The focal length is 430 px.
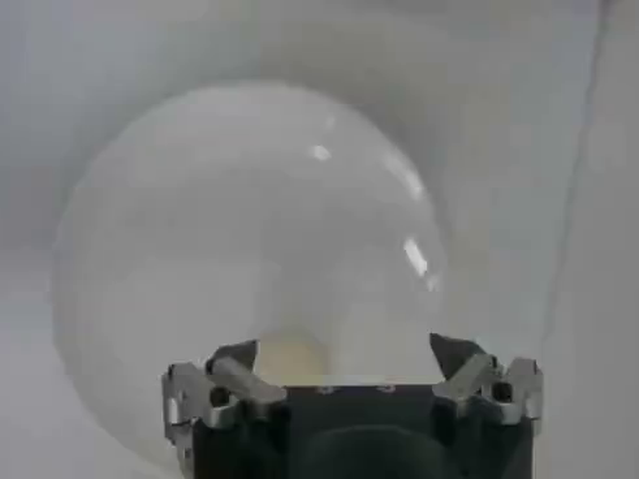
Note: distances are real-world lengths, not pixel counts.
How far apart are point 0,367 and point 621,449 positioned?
19.15 inches

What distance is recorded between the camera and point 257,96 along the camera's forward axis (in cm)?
33.3

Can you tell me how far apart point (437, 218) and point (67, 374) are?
1.052ft

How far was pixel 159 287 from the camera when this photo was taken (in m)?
0.33

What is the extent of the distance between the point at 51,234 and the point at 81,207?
32 millimetres

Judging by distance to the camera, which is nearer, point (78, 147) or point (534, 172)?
point (78, 147)

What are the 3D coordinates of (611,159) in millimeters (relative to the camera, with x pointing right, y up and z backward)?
(283, 78, -411)

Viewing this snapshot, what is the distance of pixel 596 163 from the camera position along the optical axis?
1.397 ft

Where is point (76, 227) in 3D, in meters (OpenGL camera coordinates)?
(-0.171, 0.009, -0.304)

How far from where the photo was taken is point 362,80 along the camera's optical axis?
36.6 cm

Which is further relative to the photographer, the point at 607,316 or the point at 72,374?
the point at 607,316

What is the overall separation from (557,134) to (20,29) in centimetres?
45.8

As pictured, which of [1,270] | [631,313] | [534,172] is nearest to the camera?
[1,270]

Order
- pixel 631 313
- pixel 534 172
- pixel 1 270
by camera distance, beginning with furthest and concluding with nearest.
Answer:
pixel 534 172, pixel 631 313, pixel 1 270

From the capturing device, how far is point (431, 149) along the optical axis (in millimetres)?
385

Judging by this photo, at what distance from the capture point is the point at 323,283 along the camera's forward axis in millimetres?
366

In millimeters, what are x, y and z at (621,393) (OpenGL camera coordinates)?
(258, -132, -357)

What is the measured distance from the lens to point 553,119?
41.7 centimetres

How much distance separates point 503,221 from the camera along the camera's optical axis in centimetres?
41.1

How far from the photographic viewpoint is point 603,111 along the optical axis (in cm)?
42.7

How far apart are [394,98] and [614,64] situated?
241 millimetres

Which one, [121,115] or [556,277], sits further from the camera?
[556,277]

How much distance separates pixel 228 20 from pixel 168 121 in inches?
3.74
